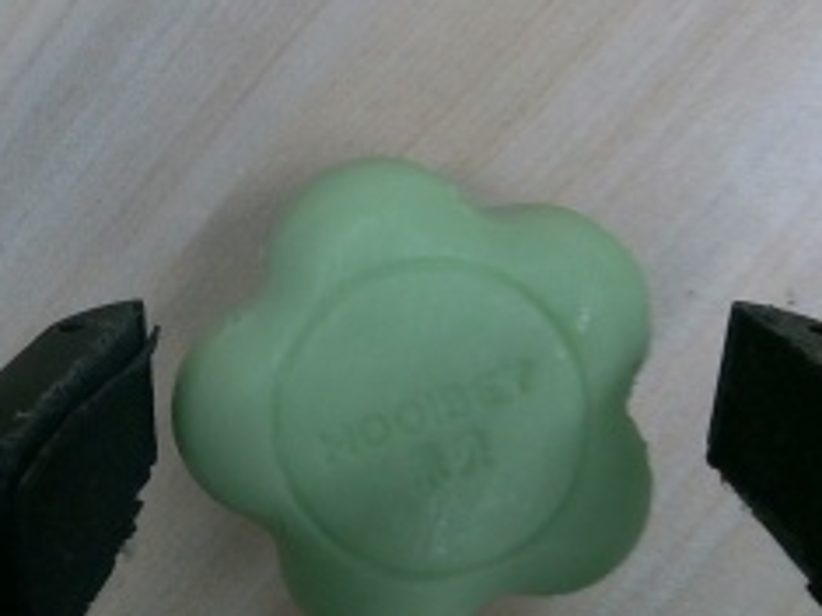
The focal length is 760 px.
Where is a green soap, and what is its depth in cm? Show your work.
Location: (400, 418)
Edge pixels: (302, 608), (575, 214)
Size in pixels = √((575 − 302)² + (608 − 214)²) = 479 px
Physical size ≈ 6.2 cm
Distance from the camera = focal length × physical size / size in pixels = 760 × 6.2 / 479 = 9.8 cm
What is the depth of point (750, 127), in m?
0.127
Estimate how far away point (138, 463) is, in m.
0.089
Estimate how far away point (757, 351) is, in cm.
8.8
